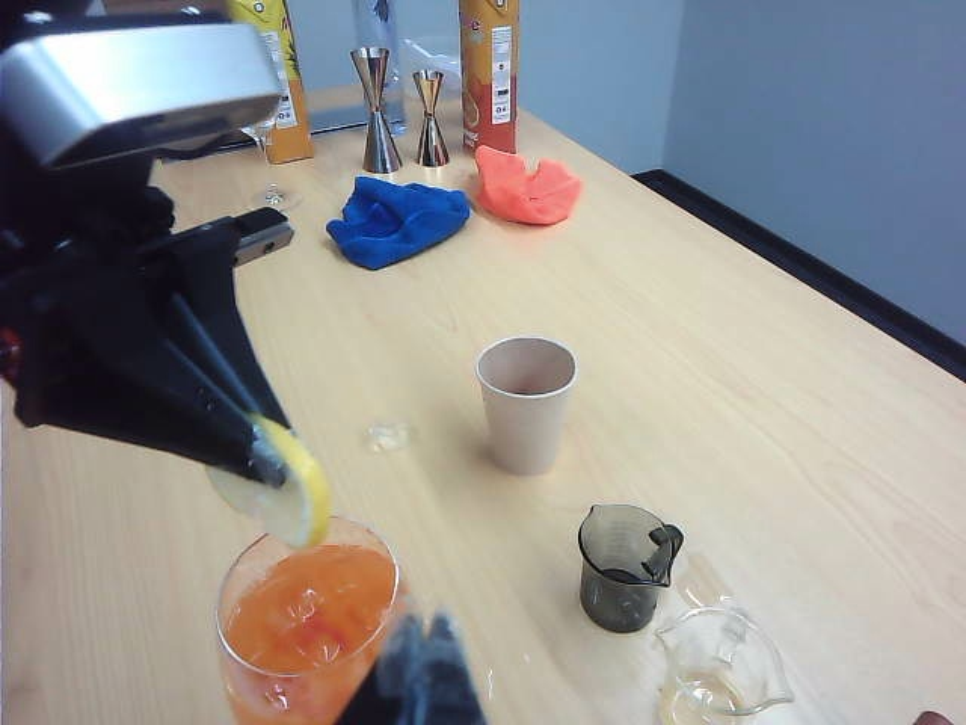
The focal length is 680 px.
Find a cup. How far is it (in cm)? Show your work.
Location: (524, 373)
Opposite edges: (526, 337), (526, 475)
Span in pixels = 475 - 337 = 138 px
Physical span ≈ 10.9 cm
Depth = focal length · physical span / span in pixels = 680 · 10.9 / 138 = 53.7 cm
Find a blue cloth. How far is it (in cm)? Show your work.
Location: (390, 222)
Opposite edges: (339, 219), (452, 234)
Span in pixels = √((452 - 339)² + (234 - 219)²) = 114 px
Physical span ≈ 14.6 cm
Depth = focal length · physical span / span in pixels = 680 · 14.6 / 114 = 87.1 cm
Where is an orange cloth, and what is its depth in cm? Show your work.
Location: (541, 197)
Opposite edges: (480, 180), (575, 199)
Span in pixels = √((575 - 480)² + (199 - 180)²) = 97 px
Physical span ≈ 13.0 cm
Depth = focal length · physical span / span in pixels = 680 · 13.0 / 97 = 91.1 cm
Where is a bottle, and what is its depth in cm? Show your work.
Location: (494, 49)
Opposite edges: (462, 76), (516, 76)
Span in pixels = 516 - 462 = 54 px
Physical span ≈ 7.9 cm
Depth = focal length · physical span / span in pixels = 680 · 7.9 / 54 = 99.5 cm
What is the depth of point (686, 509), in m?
0.521
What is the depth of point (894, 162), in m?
1.862
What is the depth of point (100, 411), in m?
0.223
